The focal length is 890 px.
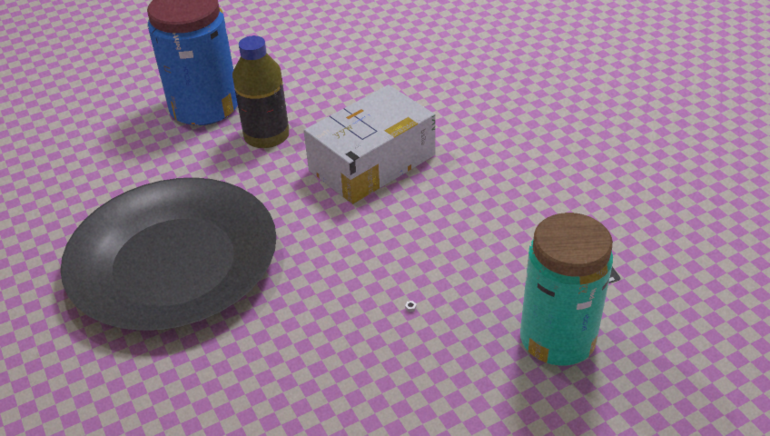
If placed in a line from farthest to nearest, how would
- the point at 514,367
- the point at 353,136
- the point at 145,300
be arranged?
the point at 353,136 > the point at 145,300 > the point at 514,367

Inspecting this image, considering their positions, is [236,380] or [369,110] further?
[369,110]

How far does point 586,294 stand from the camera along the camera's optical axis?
740 mm

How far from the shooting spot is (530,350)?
0.812 m

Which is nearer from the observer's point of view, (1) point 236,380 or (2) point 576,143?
(1) point 236,380

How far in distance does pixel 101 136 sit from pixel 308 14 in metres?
0.364

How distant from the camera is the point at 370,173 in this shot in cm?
97.4

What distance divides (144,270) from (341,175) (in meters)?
0.230

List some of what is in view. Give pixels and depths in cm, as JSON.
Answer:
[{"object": "bottle", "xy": [260, 95], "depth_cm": 100.7}, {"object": "box", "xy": [370, 143], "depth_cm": 96.3}]

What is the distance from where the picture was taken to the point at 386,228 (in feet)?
3.122

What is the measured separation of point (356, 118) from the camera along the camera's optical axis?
39.20 inches

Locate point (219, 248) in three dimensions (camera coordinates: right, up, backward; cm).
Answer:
(-17.5, -3.2, -93.3)

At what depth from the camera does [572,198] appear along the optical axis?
0.975 metres

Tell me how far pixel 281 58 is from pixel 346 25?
11.7 centimetres

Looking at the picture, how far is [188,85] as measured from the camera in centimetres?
104.9

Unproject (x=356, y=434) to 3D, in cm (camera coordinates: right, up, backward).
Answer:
(-2.5, -18.7, -76.6)

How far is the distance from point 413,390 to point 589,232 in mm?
212

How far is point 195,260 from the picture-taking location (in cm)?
92.2
